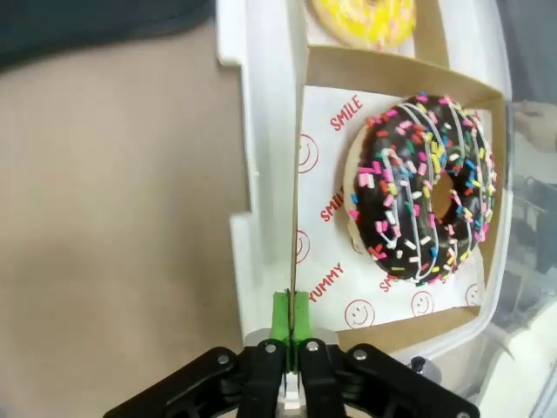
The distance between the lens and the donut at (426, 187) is 112 mm.
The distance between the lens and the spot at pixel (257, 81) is 204 mm.
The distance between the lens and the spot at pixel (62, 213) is 192 mm.
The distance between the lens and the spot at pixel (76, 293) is 204 mm.
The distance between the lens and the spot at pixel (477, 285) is 154 mm.
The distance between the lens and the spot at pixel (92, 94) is 183 mm.
